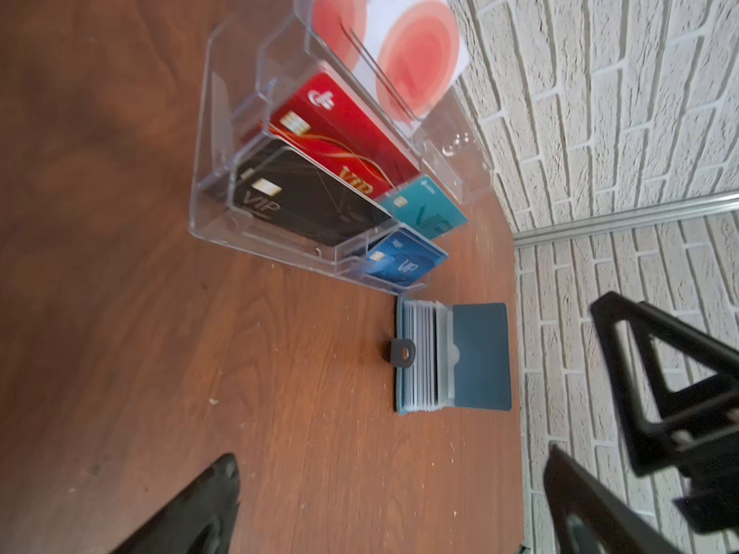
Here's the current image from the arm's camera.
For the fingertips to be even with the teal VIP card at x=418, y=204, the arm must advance 0.175m.
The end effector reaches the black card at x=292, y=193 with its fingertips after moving 0.050m left, 0.056m up and 0.105m forward.
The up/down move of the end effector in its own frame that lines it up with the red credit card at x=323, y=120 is 0.088m up.
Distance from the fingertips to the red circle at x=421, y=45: 0.186m.
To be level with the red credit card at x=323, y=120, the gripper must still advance 0.102m.
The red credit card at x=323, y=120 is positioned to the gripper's left.
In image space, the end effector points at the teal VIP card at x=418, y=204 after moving up.
